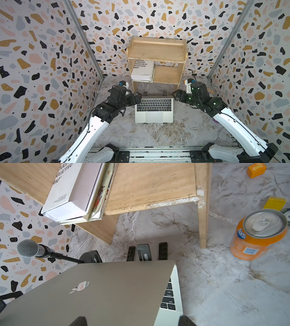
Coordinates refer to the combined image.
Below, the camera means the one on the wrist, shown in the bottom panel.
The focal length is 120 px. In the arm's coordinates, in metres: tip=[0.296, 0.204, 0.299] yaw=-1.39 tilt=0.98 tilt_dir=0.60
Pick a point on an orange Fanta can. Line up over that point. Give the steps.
Orange Fanta can: pixel (258, 234)
Spot straight below the gripper: (145, 319)
Gap right in the image ≈ 0.152 m
Gap up in the image ≈ 0.125 m
Image right, in the arm's axes = (cos(yaw), sin(yaw)) = (cos(-1.39), sin(-1.39)) = (0.180, -0.984)
Image up, in the arm's axes = (-sin(yaw), cos(yaw)) = (0.984, 0.180)
Move = gap right · image right + gap up · image up = 0.152 · (0.180, -0.984) + 0.125 · (0.984, 0.180) = (0.150, -0.127) m
New position = tip + move = (0.296, 0.204) + (0.150, -0.127) = (0.446, 0.077) m
Distance to move = √(0.150² + (-0.127)²) = 0.197 m
Lined up to begin with (within 0.02 m)? 0.197 ≥ 0.02, so no
